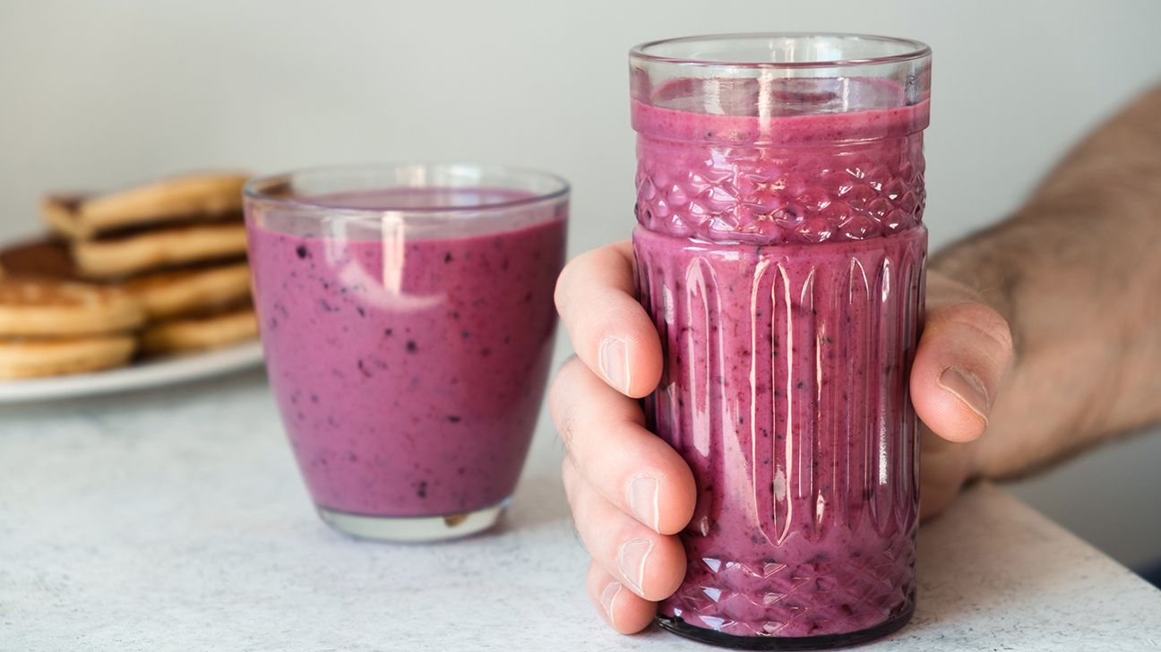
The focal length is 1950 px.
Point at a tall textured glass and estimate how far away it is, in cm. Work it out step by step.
Position in the image: (788, 326)
Endpoints: (775, 34), (797, 647)
Span in the image = sqrt((797 - 775)^2 + (647 - 34)^2) = 613 px
Actual span ≈ 15.1 cm
Distance from the camera = focal length * actual span / span in the image = 1950 * 15.1 / 613 = 48.0 cm
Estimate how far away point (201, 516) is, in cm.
62.2
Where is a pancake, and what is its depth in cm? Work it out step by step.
Position in the image: (145, 204)
Endpoints: (43, 218), (240, 191)
Span in the image = sqrt((240 - 43)^2 + (218 - 191)^2) = 199 px
Actual span ≈ 8.7 cm
Distance from the camera = focal length * actual span / span in the image = 1950 * 8.7 / 199 = 85.3 cm
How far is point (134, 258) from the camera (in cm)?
83.1
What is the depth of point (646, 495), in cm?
48.5
